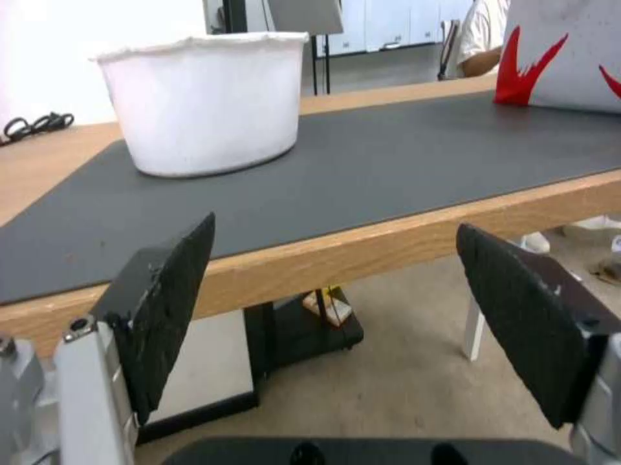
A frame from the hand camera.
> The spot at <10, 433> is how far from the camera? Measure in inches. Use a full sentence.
In camera coordinates, the spot at <10, 433> has a depth of 2.7 inches.
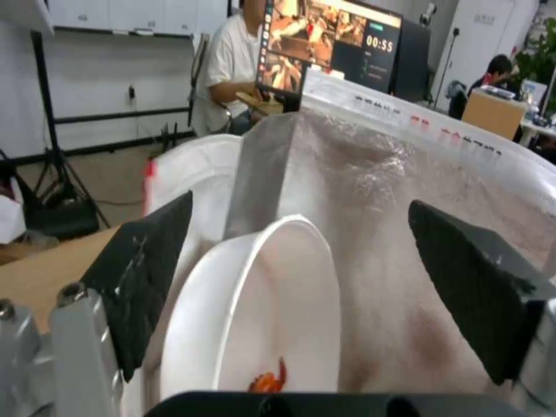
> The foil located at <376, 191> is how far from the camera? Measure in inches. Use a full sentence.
In camera coordinates, the foil located at <376, 191> has a depth of 11.6 inches.
